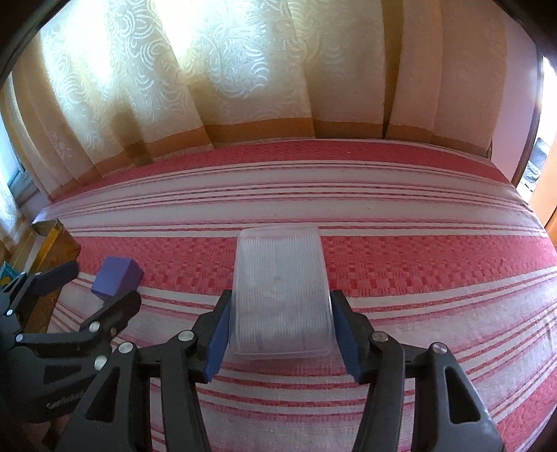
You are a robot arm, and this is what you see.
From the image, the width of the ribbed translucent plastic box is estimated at 5 centimeters.
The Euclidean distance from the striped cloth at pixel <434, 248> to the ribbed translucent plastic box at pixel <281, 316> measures 13 centimeters.
